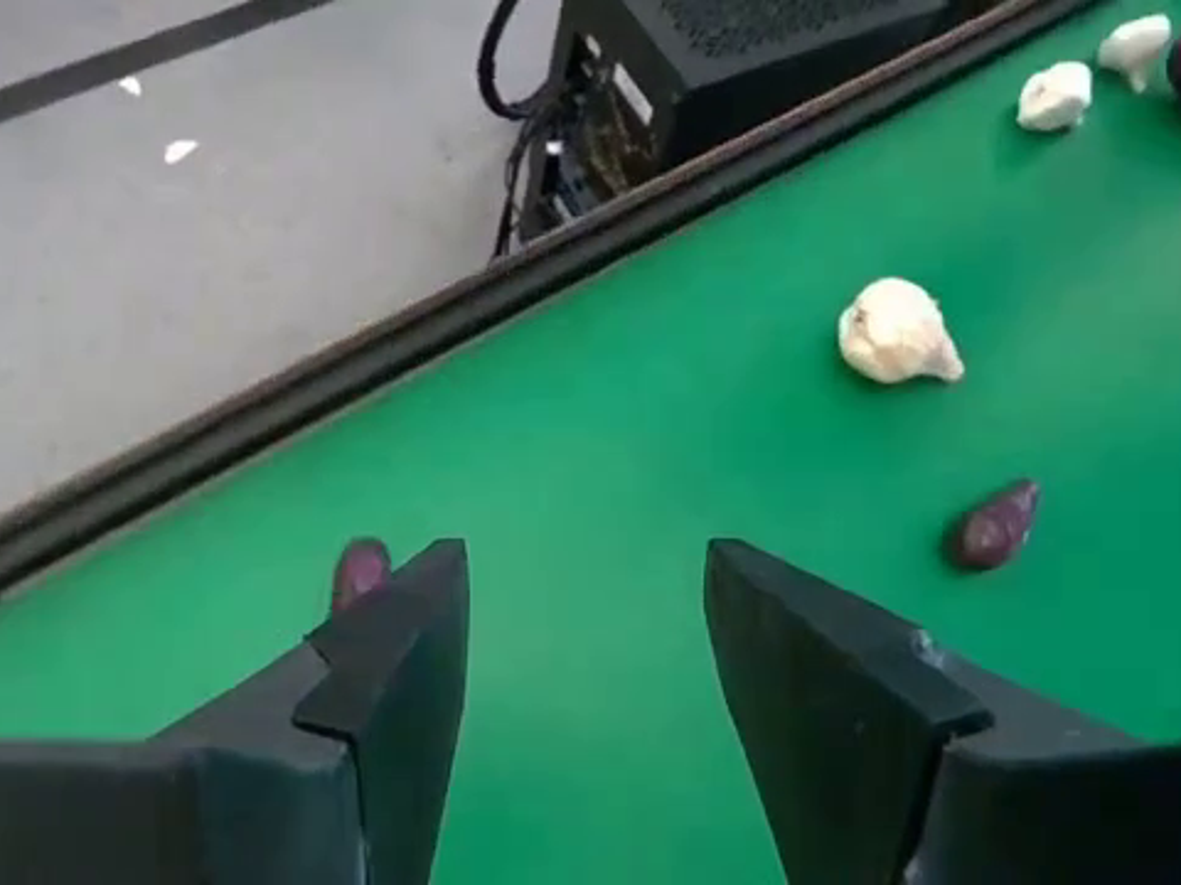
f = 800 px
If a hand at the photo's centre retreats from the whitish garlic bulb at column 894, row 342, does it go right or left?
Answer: left
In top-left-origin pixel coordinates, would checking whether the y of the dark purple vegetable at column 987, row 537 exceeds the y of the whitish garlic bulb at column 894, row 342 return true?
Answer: yes
